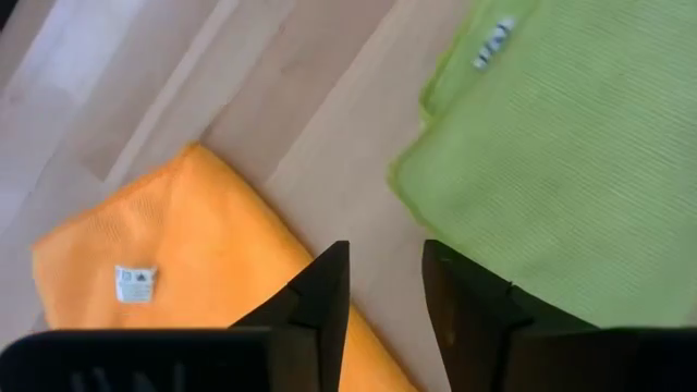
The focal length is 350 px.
**Question:** In gripper-forward terms, how far away is the small white tag from the tips?
**Answer:** 73 mm

**Question:** Please state the horizontal and vertical adjustment that aligns the gripper's axis with the green towel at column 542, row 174.
**Answer:** 77 mm right / 11 mm up

**Question:** How far does the arm still need to advance before the fingertips are even with the green towel?
**Answer:** 58 mm

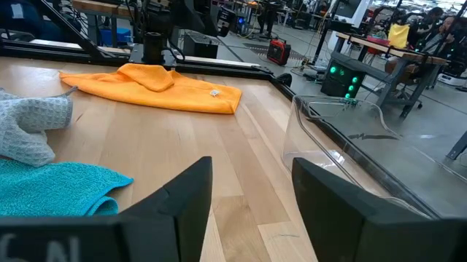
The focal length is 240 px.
**Question:** In gripper-forward terms, how far away is the teal towel at column 62, row 188 from the tips?
**Answer:** 120 mm

**Question:** Please state the horizontal and vertical adjustment that aligns the gripper's axis with the teal towel at column 62, row 188.
**Answer:** 196 mm left / 92 mm down

**Question:** How far does the arm still need to advance before the fingertips are even with the grey towel at column 31, row 116?
**Answer:** 171 mm

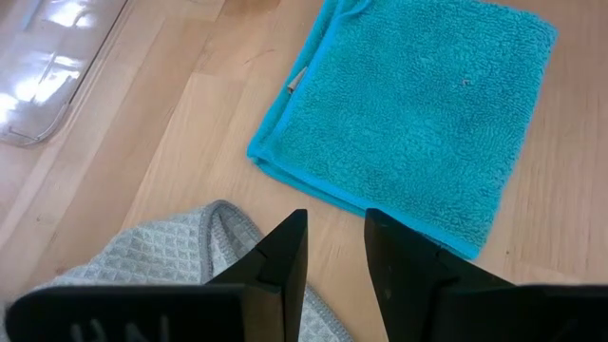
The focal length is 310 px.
**Question:** In gripper-forward terms, how far away is the teal towel at column 391, row 137 from the tips?
**Answer:** 83 mm

**Question:** Please state the horizontal and vertical adjustment that aligns the gripper's axis with the light grey towel at column 178, row 250.
**Answer:** 84 mm left / 45 mm down

**Question:** How far does the arm still need to advance before the fingertips are even with the light grey towel at column 178, row 250?
**Answer:** 52 mm

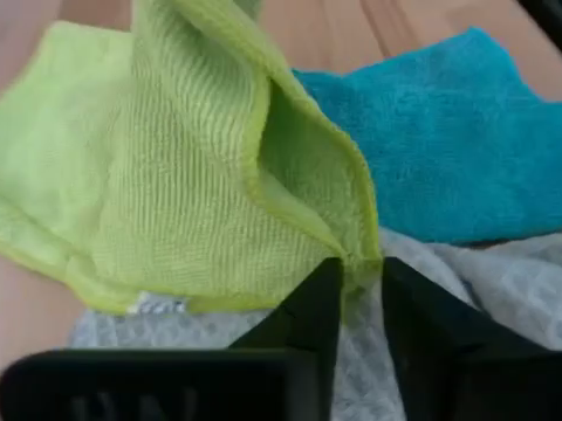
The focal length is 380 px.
**Question:** In gripper-forward terms, how far away is the lime green towel at column 156, row 174 from the tips?
**Answer:** 22 mm

**Question:** Please state the horizontal and vertical adjustment that aligns the gripper's axis with the teal blue towel at column 500, row 165.
**Answer:** 64 mm right / 20 mm up

**Question:** How far does the arm still need to advance before the fingertips are even with the teal blue towel at column 500, row 165?
**Answer:** 62 mm

